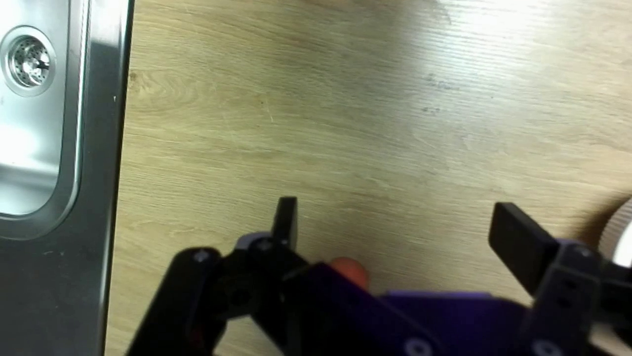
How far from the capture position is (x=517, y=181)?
1.140 feet

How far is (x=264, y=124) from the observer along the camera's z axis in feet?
1.264

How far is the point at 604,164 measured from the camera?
13.05 inches

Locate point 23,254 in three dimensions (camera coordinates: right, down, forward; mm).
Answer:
(-383, 98, 472)

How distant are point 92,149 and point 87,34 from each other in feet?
0.424

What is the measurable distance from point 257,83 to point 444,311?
0.333 m

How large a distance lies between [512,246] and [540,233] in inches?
0.65

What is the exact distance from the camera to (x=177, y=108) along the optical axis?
0.401 m

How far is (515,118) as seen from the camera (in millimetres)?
340

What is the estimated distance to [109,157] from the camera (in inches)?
16.83

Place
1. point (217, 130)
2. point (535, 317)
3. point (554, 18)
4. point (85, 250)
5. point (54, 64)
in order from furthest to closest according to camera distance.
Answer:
point (85, 250), point (54, 64), point (217, 130), point (554, 18), point (535, 317)

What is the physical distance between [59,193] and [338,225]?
1.141 feet

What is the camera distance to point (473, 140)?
1.147ft

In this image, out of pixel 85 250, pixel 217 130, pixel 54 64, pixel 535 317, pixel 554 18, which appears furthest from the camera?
pixel 85 250

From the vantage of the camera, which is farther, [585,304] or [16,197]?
[16,197]

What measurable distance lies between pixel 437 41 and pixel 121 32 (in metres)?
0.338

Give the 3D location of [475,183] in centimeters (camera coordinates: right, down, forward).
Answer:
(15.4, 0.4, 35.5)

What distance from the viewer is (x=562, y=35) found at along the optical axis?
32.4cm

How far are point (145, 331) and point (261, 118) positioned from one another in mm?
320

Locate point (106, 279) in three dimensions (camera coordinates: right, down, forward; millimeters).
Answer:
(-264, 124, 451)

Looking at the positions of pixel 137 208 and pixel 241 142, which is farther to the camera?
pixel 137 208

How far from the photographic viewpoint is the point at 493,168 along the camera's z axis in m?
0.350
